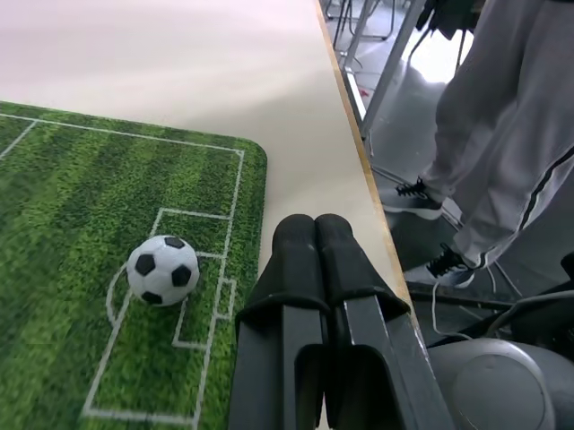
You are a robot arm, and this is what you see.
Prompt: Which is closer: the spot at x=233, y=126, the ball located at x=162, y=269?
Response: The ball located at x=162, y=269.

